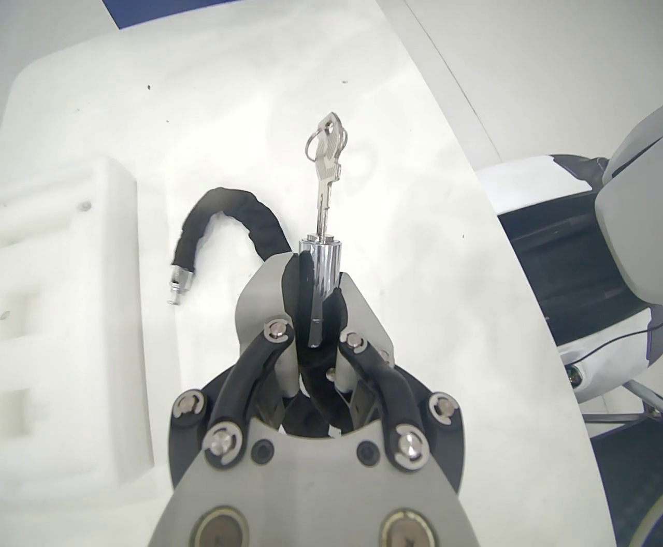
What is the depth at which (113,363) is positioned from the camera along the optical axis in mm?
196

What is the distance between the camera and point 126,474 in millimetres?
176

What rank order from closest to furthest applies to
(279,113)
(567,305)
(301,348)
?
(301,348), (279,113), (567,305)

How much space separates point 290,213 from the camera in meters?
0.27

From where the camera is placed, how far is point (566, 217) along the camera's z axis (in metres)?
0.55

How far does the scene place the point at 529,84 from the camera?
1135 millimetres

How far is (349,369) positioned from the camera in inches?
3.21

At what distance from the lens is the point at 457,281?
247 mm

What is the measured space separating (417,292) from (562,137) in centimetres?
149.7

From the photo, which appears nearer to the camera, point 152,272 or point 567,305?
point 152,272

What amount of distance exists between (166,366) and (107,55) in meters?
0.47

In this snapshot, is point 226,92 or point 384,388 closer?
point 384,388

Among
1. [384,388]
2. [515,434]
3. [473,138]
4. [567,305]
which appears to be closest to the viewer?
[384,388]

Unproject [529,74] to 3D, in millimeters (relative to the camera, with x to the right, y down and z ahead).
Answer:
(1091, -1049, 1152)

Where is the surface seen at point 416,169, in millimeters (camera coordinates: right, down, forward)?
(113, -124, 280)

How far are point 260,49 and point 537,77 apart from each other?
1628 mm

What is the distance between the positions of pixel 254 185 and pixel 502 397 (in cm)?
32.5

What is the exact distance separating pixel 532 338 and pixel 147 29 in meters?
0.66

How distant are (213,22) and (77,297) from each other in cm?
43.2

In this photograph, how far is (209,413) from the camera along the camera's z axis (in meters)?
0.07

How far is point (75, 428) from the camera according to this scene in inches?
6.94

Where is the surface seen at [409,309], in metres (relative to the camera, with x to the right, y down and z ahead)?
(0.089, 0.030, 0.240)

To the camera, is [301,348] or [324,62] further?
[324,62]
